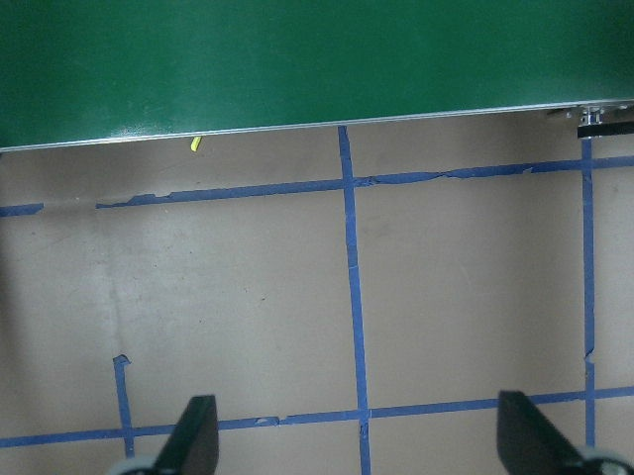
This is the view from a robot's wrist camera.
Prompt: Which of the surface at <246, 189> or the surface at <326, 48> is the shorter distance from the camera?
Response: surface at <326, 48>

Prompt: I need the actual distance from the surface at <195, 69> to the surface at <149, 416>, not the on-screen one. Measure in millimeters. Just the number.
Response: 354

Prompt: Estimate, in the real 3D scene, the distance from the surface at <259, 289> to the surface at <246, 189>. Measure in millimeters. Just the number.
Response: 103

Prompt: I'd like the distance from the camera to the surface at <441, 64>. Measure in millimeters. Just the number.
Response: 375

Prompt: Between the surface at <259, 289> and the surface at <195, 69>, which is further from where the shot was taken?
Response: surface at <259, 289>

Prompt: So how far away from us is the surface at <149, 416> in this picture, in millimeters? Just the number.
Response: 484

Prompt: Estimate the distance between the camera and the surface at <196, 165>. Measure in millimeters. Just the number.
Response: 454

